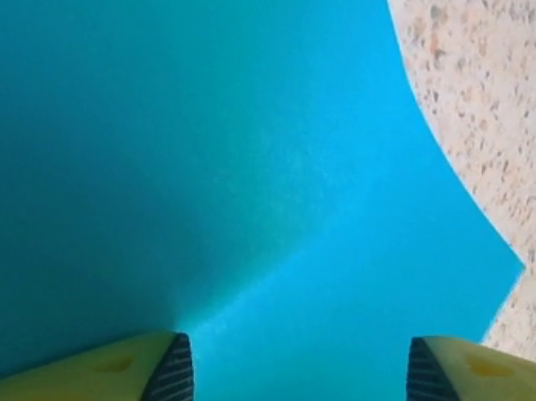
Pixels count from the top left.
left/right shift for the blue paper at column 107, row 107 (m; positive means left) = +0.025
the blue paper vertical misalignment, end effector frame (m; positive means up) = +0.041
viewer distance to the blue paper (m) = 0.078
